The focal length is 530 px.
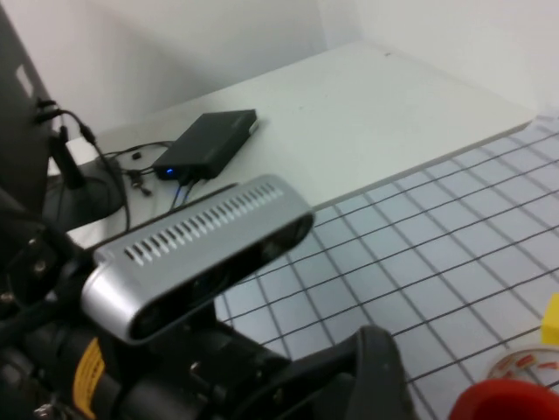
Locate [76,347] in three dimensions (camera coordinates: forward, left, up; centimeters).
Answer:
(21.3, 7.8, -5.2)

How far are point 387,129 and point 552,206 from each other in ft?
1.08

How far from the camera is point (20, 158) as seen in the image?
0.73 m

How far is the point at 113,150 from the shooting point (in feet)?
3.65

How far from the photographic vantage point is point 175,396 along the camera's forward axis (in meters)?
0.18

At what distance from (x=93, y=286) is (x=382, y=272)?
40.3 centimetres

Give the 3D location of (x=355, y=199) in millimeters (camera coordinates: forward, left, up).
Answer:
(646, -101, 21)

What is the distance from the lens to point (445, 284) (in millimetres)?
475

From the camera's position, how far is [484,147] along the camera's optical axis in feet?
2.15

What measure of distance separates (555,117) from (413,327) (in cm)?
38.0

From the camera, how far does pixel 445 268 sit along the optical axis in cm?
49.3

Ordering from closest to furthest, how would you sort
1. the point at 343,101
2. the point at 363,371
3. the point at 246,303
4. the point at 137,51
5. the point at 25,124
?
the point at 363,371 → the point at 246,303 → the point at 25,124 → the point at 343,101 → the point at 137,51

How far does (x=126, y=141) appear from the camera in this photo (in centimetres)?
114.5

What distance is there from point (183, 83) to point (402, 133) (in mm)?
682

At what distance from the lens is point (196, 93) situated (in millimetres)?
1314

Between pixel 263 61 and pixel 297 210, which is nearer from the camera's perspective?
pixel 297 210

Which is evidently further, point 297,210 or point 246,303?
point 246,303

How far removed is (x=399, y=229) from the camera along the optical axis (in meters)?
0.56

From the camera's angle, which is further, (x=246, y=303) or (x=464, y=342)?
(x=246, y=303)

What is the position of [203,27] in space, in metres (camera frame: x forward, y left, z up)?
(1.242, 0.163, 0.443)

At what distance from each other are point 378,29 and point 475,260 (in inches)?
28.39

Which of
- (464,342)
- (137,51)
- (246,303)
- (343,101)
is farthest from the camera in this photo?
(137,51)

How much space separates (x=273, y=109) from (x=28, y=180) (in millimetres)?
475
